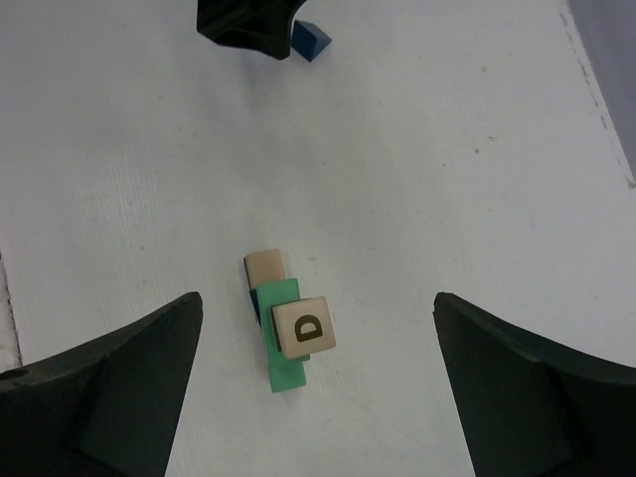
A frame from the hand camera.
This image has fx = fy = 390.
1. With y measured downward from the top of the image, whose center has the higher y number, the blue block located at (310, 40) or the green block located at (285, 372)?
The green block.
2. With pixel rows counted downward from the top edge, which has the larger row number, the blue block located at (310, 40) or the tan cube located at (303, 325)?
The tan cube.
